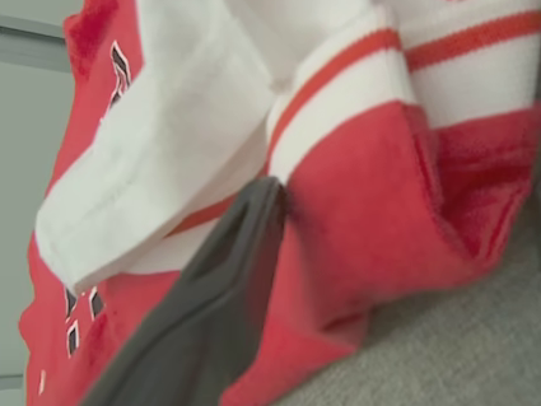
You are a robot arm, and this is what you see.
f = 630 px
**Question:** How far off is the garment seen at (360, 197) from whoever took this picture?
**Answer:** roughly 9.8 cm

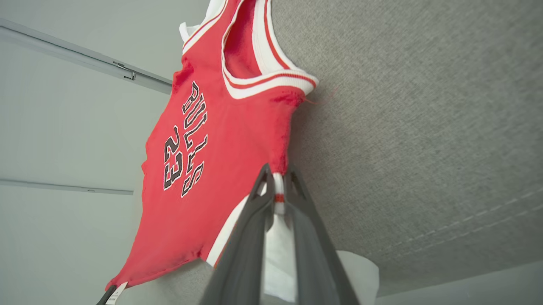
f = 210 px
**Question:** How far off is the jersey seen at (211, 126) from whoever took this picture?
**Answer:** roughly 22.2 cm

